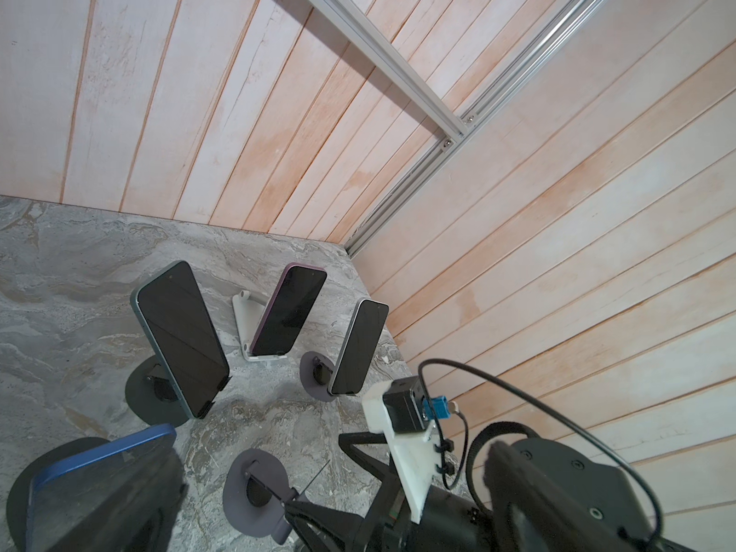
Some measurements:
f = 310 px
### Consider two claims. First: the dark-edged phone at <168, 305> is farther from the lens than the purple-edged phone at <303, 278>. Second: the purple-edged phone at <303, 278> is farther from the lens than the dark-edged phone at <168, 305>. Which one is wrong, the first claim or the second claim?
The first claim

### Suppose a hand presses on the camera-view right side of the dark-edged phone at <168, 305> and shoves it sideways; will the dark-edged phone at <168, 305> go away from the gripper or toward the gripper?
Away from the gripper

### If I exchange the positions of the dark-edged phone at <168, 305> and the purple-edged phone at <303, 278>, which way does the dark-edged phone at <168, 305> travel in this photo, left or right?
Right

